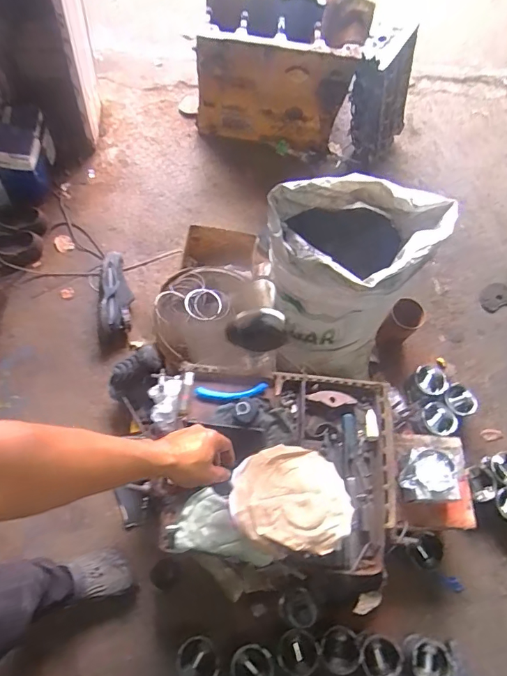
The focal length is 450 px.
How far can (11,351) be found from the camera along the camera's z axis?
1.298 meters

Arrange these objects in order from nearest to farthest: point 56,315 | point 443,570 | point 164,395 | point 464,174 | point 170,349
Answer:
point 164,395, point 170,349, point 443,570, point 56,315, point 464,174

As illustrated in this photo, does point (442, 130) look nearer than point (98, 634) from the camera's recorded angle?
No

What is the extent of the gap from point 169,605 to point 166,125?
1.632 metres

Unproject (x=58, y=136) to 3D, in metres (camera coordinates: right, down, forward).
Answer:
(-0.734, -0.756, 1.652)

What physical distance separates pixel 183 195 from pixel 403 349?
0.924 m

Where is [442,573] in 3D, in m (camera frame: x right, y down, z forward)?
(0.494, 0.621, 1.191)

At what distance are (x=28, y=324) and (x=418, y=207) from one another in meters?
1.144

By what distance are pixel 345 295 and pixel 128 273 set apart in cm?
77.6

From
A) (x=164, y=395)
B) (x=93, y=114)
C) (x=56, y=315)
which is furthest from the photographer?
(x=93, y=114)

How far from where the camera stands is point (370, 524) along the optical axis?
0.854 metres

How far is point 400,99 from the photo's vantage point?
5.092ft

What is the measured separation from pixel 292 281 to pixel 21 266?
0.918m

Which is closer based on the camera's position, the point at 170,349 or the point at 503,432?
the point at 170,349

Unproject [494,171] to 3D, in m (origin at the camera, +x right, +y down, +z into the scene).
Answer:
(0.892, -0.616, 1.760)

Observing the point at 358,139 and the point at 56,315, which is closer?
the point at 56,315

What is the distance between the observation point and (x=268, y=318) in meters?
0.708

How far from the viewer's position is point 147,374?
107.8cm

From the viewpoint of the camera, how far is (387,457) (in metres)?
0.939

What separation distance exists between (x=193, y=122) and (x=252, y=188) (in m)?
0.352

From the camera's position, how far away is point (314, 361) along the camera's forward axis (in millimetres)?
1224

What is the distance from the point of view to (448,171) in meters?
1.699

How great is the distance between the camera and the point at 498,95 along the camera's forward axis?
6.360 ft
